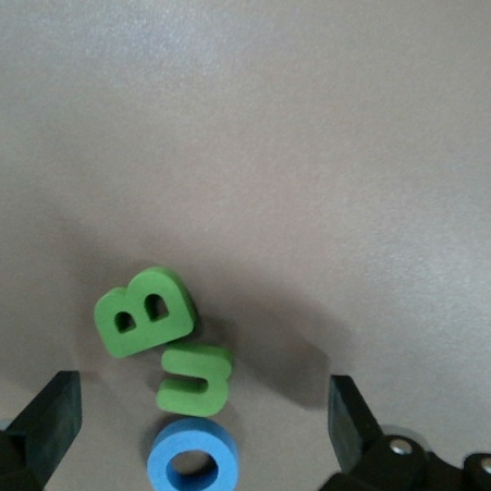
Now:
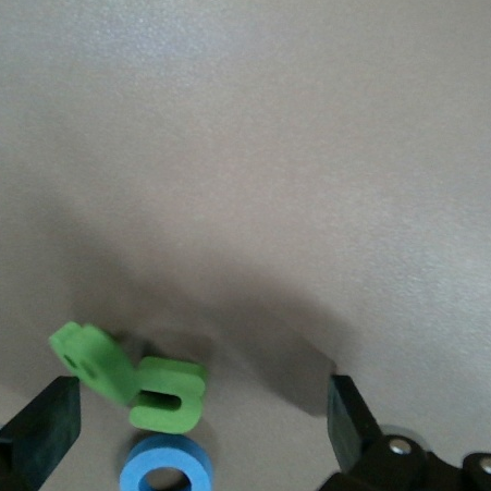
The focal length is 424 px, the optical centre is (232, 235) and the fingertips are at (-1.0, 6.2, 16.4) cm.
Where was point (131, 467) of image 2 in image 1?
[158, 451]
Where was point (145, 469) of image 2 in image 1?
[172, 453]
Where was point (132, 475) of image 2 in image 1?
[159, 459]
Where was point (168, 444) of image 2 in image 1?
[195, 427]
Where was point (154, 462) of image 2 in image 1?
[181, 445]
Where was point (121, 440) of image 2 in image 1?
[148, 424]
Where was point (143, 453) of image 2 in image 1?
[170, 436]
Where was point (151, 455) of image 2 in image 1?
[179, 438]
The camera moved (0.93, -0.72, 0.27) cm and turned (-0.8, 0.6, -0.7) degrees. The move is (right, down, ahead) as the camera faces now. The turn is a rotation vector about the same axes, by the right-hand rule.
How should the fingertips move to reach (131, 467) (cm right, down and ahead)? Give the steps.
Match in image 1: (158, 451)
Lens distortion: small
With the camera's turn undone = (158, 451) rotated by (0.8, -0.6, 0.7) degrees = (151, 443)
Shift in y = 443 - 467 = -24 px
Pixels from centre = 443 - 235 = 208 px
Depth = (focal length · move down - pixels from centre · move ahead) / shift = (424 · (-0.72) - 208 · 0.27) / (-24) = (-305.28 - 56.16) / (-24) = -361.44 / (-24) = 15.1 cm
Right of the camera = (x - centre x) · depth / focal length = (131 - 232) · 15.1 / 424 = -3.6 cm
Down from the camera = (y - centre y) · depth / focal length = (467 - 235) · 15.1 / 424 = 8.3 cm
Offset = (right, down, depth) - fingertips = (-3.6, 8.3, 15.1) - (-1.0, 6.2, 16.4) = (-2.6, 2.1, -1.3) cm
Between the fingers? no
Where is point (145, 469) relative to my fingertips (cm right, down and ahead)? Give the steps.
Match in image 1: (172, 453)
Lens distortion: small
With the camera's turn undone = (172, 453) rotated by (0.8, -0.6, 0.7) degrees = (165, 445)
Shift in y = 445 - 469 = -24 px
Pixels from centre = 445 - 235 = 210 px
Depth = (focal length · move down - pixels from centre · move ahead) / shift = (424 · (-0.72) - 210 · 0.27) / (-24) = (-305.28 - 56.7) / (-24) = -361.98 / (-24) = 15.1 cm
Right of the camera = (x - centre x) · depth / focal length = (145 - 232) · 15.1 / 424 = -3.1 cm
Down from the camera = (y - centre y) · depth / focal length = (469 - 235) · 15.1 / 424 = 8.3 cm
Offset = (right, down, depth) - fingertips = (-3.1, 8.3, 15.1) - (-1.0, 6.2, 16.4) = (-2.1, 2.1, -1.3) cm
Between the fingers? no
